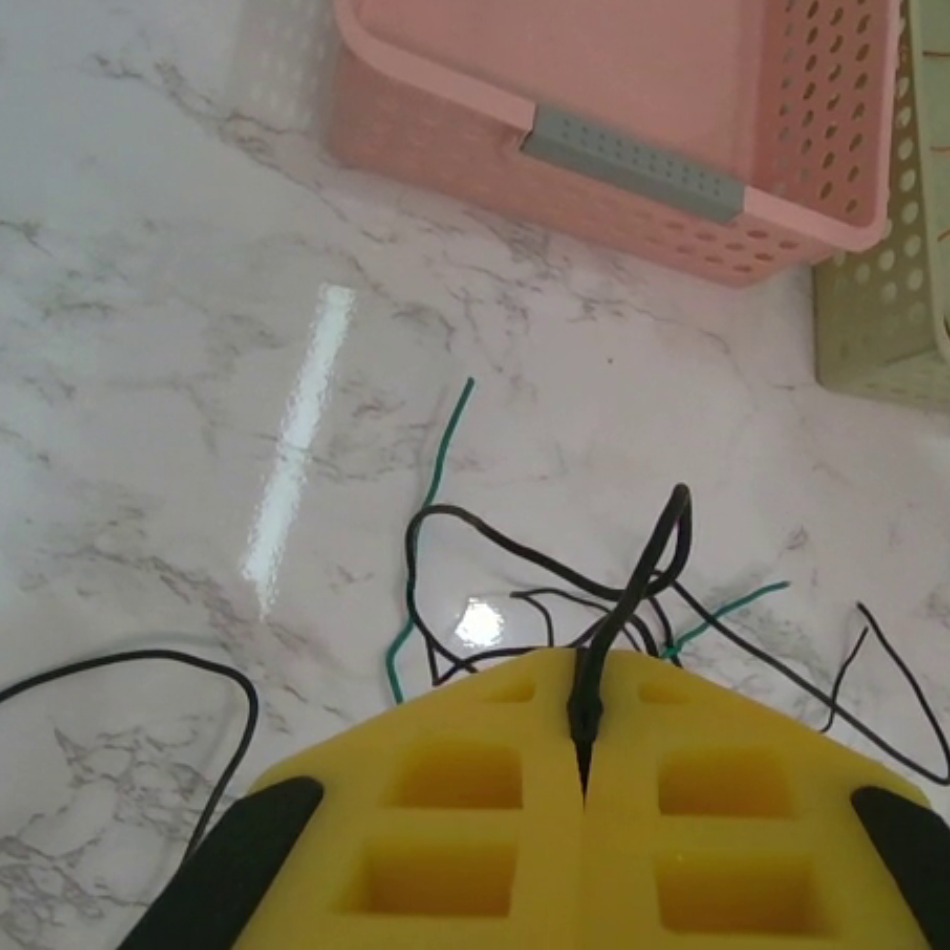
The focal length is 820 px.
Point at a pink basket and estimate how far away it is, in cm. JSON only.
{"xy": [678, 105], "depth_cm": 38.3}
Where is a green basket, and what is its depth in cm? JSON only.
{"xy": [921, 315], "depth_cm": 32.4}
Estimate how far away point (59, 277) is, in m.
0.269
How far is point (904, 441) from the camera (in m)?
0.406
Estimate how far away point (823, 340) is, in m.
0.386
